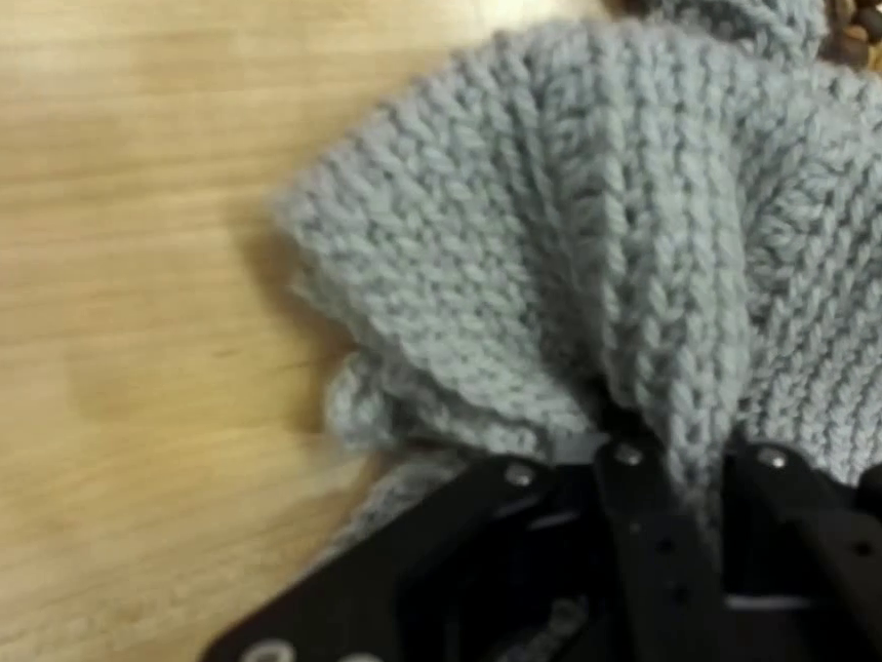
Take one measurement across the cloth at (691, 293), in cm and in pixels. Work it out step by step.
Real size ≈ 7.8 cm
Endpoints: (633, 15), (724, 447)
Apparent size = sqrt((724 - 633)^2 + (447 - 15)^2) = 441 px
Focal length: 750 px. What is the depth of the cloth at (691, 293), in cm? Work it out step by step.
Distance from the camera = focal length * real size / apparent size = 750 * 7.8 / 441 = 13.3 cm
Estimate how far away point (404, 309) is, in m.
0.130
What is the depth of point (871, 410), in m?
0.149
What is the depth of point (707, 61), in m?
0.129
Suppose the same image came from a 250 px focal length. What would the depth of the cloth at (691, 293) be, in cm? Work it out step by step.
Distance from the camera = focal length * real size / apparent size = 250 * 7.8 / 441 = 4.4 cm
